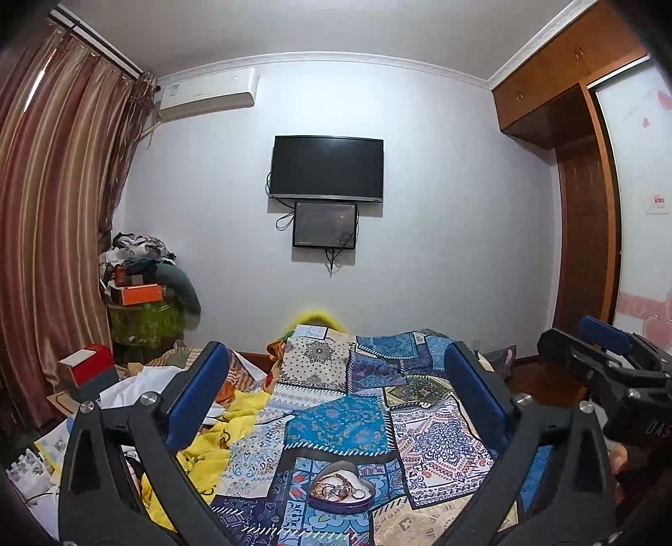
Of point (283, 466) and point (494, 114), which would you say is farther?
point (494, 114)

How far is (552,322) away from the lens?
173.6 centimetres

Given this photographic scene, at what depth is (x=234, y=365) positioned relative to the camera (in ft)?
3.507

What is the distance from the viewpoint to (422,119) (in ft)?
5.354

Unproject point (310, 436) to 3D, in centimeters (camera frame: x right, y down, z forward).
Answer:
(-5.1, 32.7, 43.3)

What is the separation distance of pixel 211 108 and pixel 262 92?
0.428 m

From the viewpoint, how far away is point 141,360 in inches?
48.92

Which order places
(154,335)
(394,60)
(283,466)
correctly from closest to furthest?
(283,466), (154,335), (394,60)

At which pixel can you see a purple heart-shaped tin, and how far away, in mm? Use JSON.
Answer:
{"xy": [341, 489], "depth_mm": 292}

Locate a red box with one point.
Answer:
(90, 363)

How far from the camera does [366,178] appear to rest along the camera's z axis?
159.4cm

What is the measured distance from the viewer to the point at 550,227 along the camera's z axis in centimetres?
172.3

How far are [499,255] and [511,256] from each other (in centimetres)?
14.1

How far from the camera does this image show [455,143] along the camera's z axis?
165.1 cm

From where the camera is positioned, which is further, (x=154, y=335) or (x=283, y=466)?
(x=154, y=335)

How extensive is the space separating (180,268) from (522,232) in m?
2.724

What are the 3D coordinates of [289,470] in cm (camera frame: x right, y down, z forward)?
(-8.2, 34.3, 34.1)

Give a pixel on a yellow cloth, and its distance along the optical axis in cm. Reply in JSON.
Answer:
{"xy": [210, 445], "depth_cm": 49.8}

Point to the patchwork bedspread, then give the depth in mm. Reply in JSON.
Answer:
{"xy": [336, 424], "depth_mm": 492}

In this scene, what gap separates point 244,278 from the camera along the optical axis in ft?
5.587

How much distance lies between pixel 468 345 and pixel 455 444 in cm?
168.7

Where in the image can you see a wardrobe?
[588,210]
